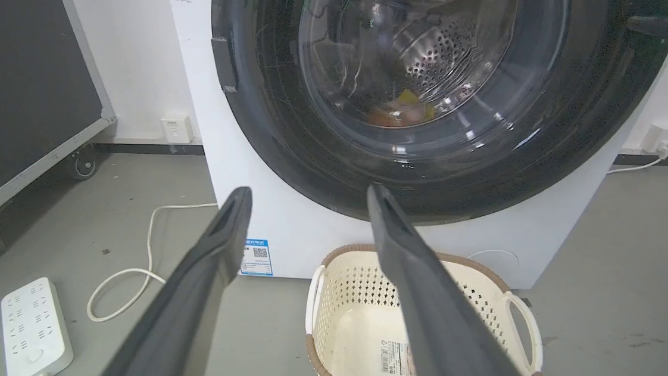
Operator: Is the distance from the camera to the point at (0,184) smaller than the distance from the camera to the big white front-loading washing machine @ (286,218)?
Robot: No
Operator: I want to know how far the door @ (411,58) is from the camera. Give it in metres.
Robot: 0.393 m
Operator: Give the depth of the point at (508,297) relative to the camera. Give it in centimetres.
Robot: 45.6 cm
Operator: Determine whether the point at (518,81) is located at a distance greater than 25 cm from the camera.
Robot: Yes
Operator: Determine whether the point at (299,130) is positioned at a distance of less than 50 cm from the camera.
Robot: Yes
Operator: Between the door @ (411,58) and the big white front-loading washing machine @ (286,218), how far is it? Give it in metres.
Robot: 0.327 m
